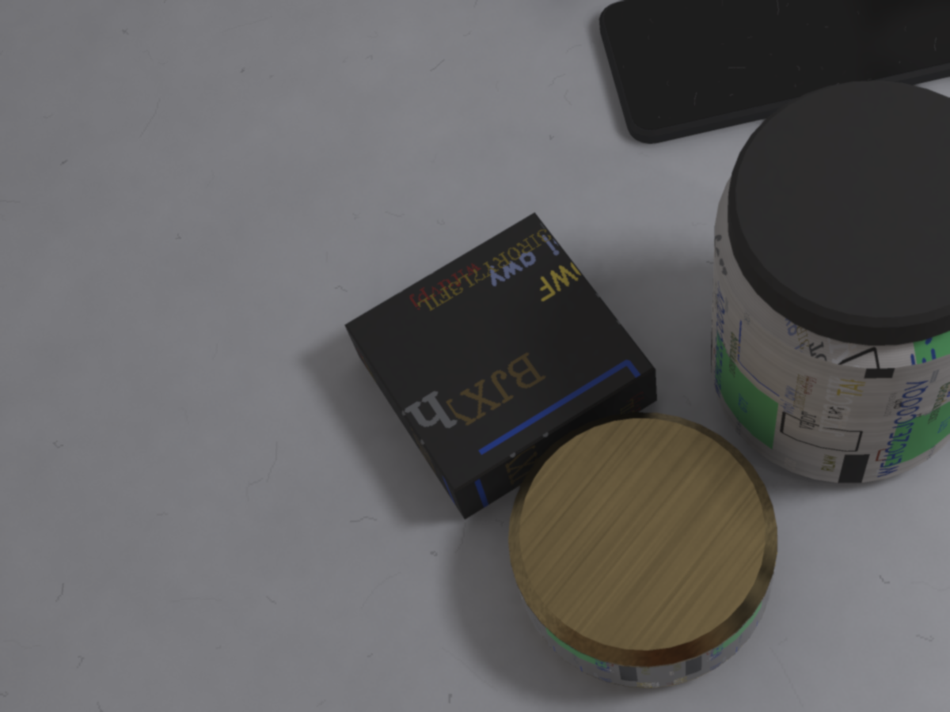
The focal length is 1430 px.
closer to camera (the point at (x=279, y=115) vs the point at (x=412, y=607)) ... the point at (x=412, y=607)
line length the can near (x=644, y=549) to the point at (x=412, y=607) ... 8.7 cm
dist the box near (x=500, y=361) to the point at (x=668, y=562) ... 9.4 cm
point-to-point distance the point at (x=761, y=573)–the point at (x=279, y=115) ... 27.8 cm
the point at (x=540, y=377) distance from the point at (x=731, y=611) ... 10.4 cm
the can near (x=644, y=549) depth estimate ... 44.9 cm
